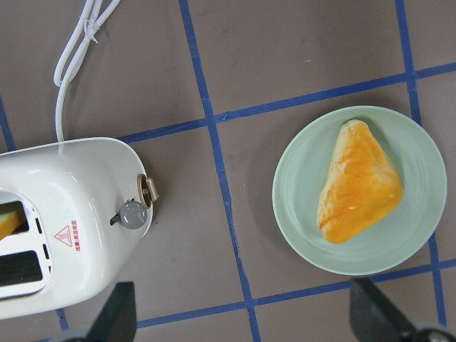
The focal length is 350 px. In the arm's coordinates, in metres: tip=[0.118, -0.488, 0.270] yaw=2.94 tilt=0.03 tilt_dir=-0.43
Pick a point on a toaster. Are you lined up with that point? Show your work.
Toaster: at (52, 197)
Where the gripper would land: (232, 187)
Error right in the image ≈ -0.141 m
Error up in the image ≈ 0.021 m (measured parallel to the ground, though from here the point appears below the landing spot)
Image right, in the arm's axes = (cos(yaw), sin(yaw)) = (cos(2.94), sin(2.94)) = (-0.980, 0.200)
Image up, in the arm's axes = (-sin(yaw), cos(yaw)) = (-0.200, -0.980)
Move = error right * image right + error up * image up = -0.141 * (-0.980, 0.200) + 0.021 * (-0.200, -0.980) = (0.134, -0.049) m
Target = tip + move = (0.118, -0.488) + (0.134, -0.049) = (0.252, -0.537) m
Length of the move = sqrt(0.134^2 + (-0.049)^2) = 0.143 m
Lined up (within 0.02 m)? 0.143 >= 0.02, so no
